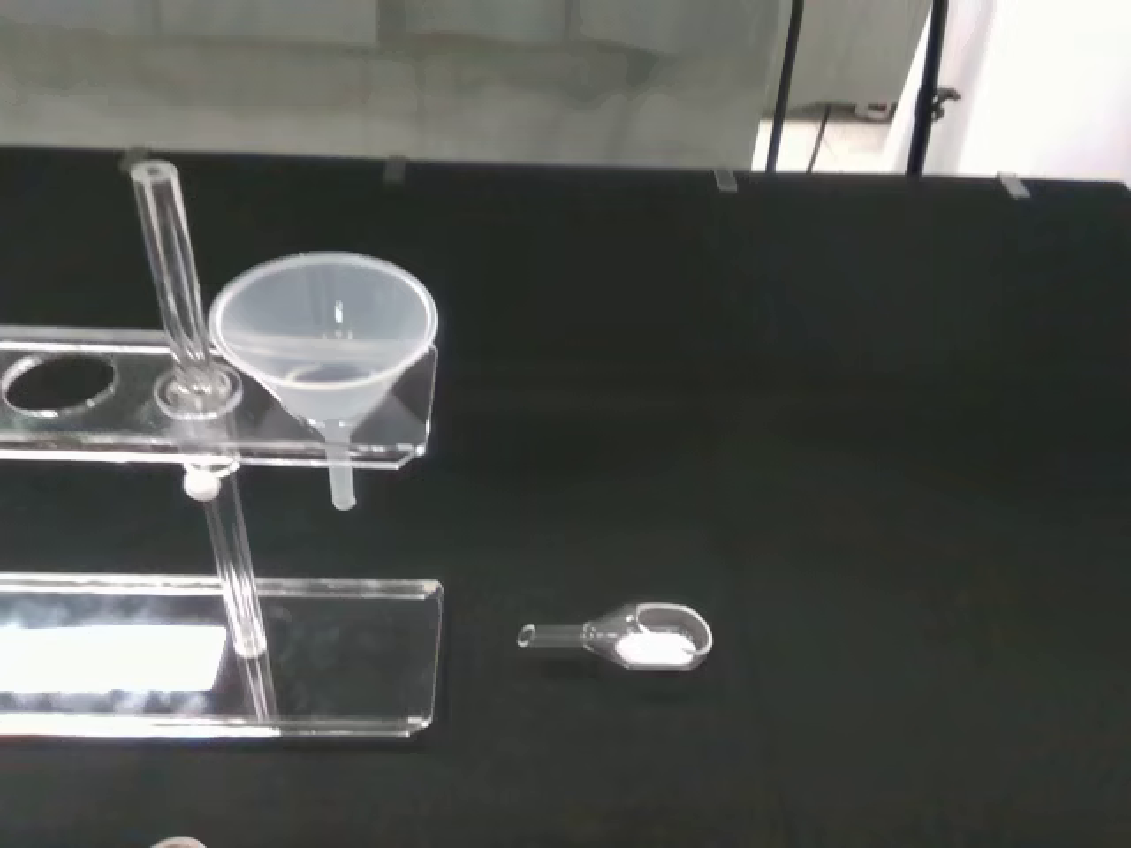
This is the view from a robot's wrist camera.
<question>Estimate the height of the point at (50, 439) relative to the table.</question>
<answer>179mm</answer>
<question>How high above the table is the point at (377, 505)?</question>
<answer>0mm</answer>
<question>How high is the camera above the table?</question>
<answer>483mm</answer>
